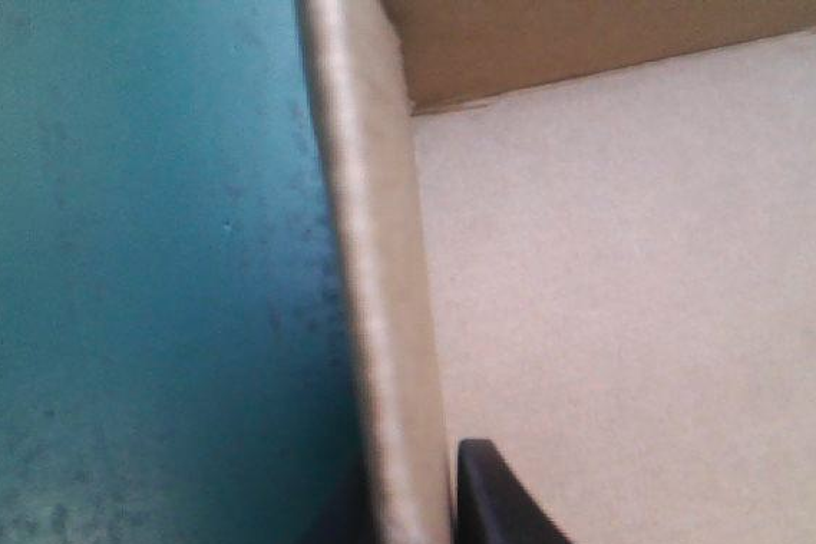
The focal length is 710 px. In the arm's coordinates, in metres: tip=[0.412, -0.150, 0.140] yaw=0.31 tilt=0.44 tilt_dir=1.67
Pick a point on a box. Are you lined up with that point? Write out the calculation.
Box: pixel (643, 247)
Going straight down, the gripper lands at: (406, 449)
Gap right in the image ≈ 0.062 m
Gap up in the image ≈ 0.048 m
Image right, in the arm's axes = (cos(yaw), sin(yaw)) = (cos(0.31), sin(0.31)) = (0.952, 0.305)
Image up, in the arm's axes = (-sin(yaw), cos(yaw)) = (-0.305, 0.952)
Move = gap right · image right + gap up · image up = 0.062 · (0.952, 0.305) + 0.048 · (-0.305, 0.952) = (0.044, 0.065) m
New position = tip + move = (0.412, -0.150) + (0.044, 0.065) = (0.456, -0.085) m
Length of the move = √(0.044² + 0.065²) = 0.078 m
Lined up (within 0.02 m)? 0.078 ≥ 0.02, so no
